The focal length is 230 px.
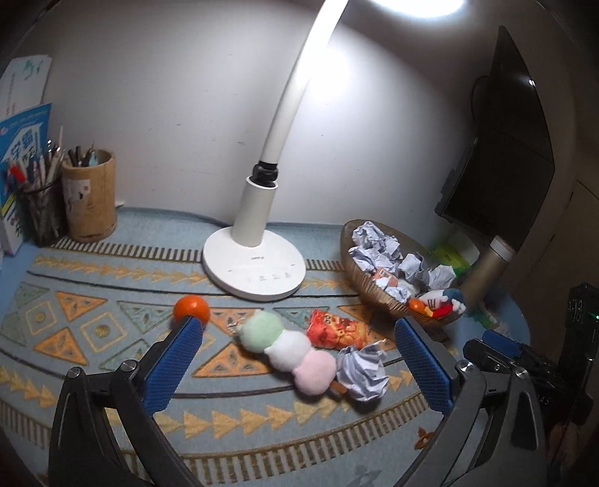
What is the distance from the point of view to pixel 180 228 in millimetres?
351

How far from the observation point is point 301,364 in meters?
0.21

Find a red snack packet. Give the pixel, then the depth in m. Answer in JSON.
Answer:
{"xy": [337, 331], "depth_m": 0.266}

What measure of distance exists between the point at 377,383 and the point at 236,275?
0.21 meters

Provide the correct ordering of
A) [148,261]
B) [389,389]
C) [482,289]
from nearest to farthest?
[389,389]
[148,261]
[482,289]

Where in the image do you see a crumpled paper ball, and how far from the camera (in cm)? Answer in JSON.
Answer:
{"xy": [361, 370], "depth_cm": 20.3}

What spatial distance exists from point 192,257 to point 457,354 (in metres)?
0.48

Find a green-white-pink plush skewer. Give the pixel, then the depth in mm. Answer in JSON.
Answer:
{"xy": [288, 348], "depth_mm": 217}

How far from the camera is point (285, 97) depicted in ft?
0.79

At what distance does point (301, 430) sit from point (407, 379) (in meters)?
0.17

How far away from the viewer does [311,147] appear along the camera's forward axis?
14.45 inches

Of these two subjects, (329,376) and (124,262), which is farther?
(124,262)

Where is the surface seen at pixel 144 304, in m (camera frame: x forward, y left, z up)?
(0.221, 0.178, -0.064)

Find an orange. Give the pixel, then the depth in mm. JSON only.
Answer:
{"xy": [192, 307], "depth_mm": 207}

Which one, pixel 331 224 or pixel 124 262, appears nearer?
pixel 124 262

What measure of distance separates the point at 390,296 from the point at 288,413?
18.1cm

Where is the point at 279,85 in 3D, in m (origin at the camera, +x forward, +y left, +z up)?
(0.285, 0.026, 0.251)

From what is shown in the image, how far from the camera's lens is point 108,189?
23.7cm

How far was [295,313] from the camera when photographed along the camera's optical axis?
0.30 metres

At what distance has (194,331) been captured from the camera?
0.10 m

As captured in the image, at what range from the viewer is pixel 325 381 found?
0.20 metres
